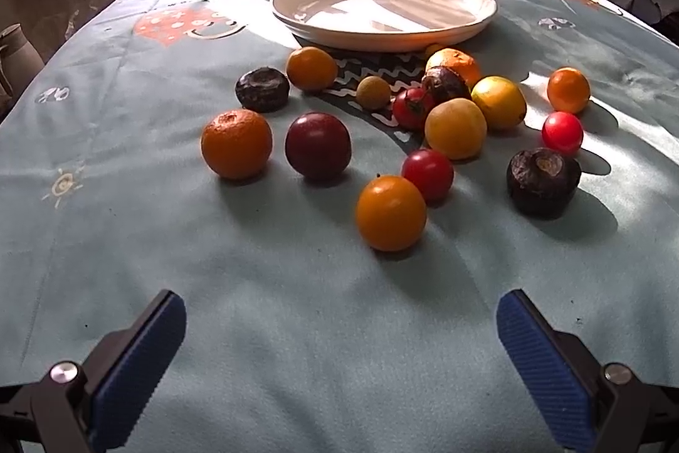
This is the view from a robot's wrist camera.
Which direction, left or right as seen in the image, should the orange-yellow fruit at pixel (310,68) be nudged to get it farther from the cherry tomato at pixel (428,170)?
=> left
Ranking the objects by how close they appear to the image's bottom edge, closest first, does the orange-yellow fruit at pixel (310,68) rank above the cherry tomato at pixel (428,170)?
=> no
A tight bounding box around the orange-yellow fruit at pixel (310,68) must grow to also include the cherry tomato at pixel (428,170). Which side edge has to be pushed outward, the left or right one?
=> right
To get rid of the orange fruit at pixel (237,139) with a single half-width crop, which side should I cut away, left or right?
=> left
